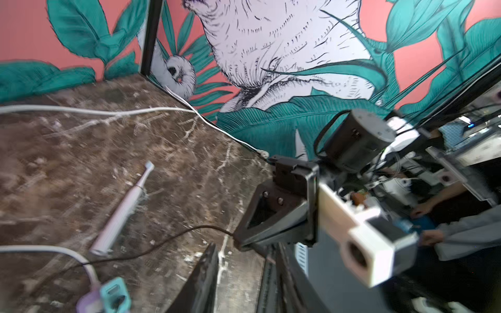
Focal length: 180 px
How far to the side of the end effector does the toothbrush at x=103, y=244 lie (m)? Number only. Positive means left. +0.250
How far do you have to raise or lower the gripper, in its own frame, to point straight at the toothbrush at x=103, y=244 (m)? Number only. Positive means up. -0.186
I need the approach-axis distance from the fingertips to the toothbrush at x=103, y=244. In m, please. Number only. 0.144
